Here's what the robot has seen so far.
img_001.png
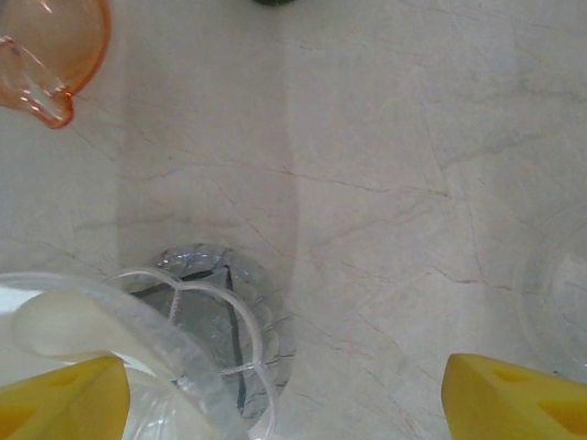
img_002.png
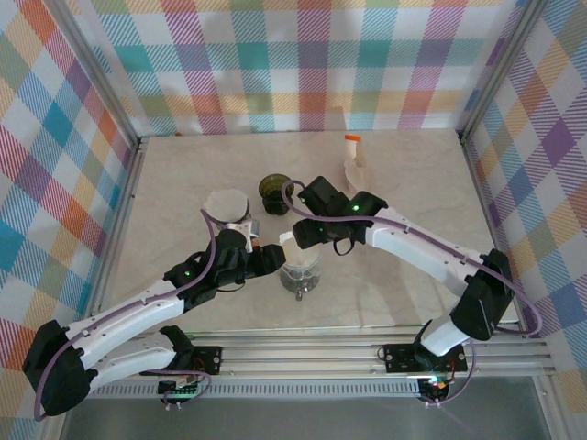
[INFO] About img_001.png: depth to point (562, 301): 261 mm
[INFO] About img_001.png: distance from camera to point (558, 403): 72 mm
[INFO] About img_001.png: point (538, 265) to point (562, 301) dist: 25 mm
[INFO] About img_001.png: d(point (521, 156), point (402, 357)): 142 mm
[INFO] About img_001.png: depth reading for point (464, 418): 86 mm
